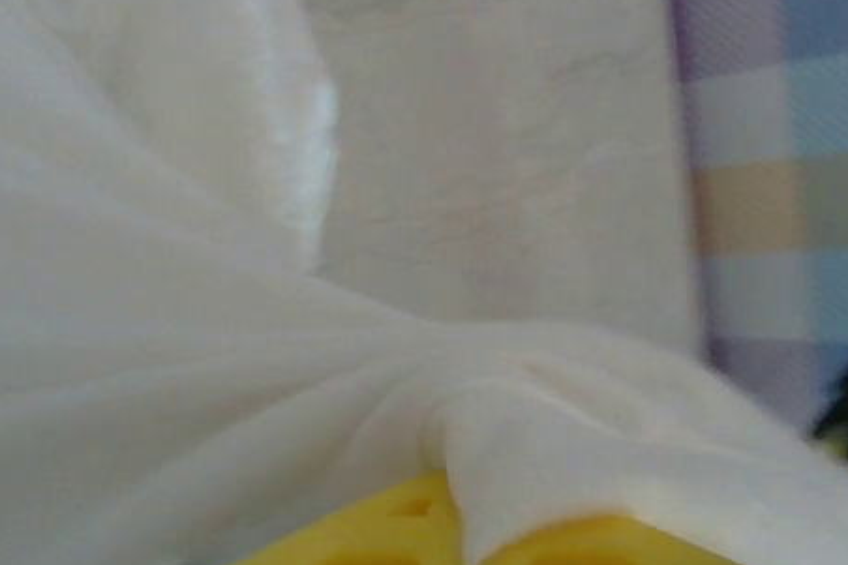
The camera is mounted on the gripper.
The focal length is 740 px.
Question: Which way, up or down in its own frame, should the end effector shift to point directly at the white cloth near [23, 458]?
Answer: Move the gripper down.

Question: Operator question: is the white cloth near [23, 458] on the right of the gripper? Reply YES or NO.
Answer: NO

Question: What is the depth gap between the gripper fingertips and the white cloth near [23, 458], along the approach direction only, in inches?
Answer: About 3.8 in, forward only.

